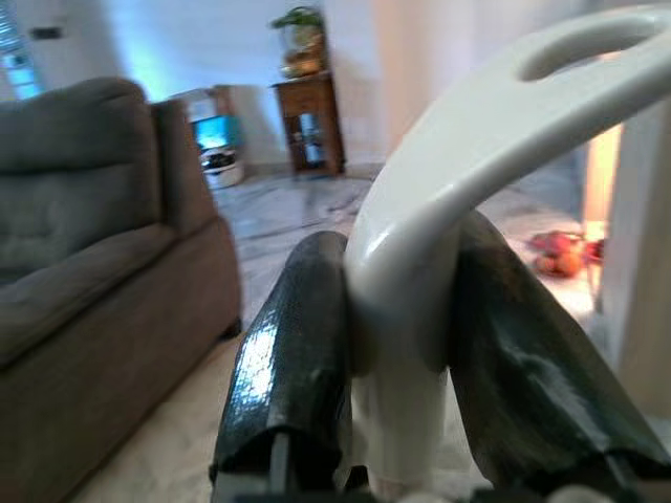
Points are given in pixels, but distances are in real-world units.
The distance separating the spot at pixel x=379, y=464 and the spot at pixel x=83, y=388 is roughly 105 centimetres.
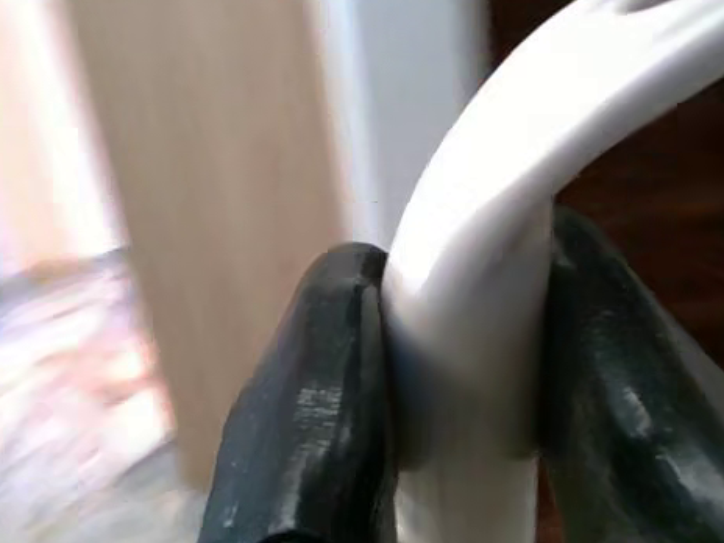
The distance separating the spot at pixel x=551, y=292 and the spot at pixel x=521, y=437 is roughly 2 centimetres.
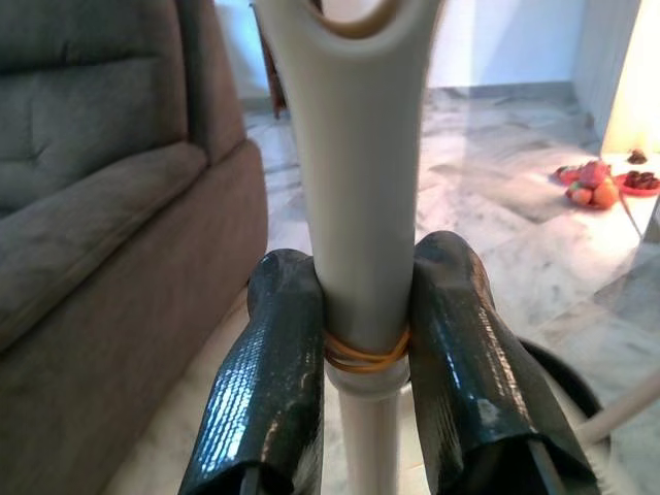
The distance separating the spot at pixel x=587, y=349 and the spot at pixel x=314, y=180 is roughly 110 centimetres.
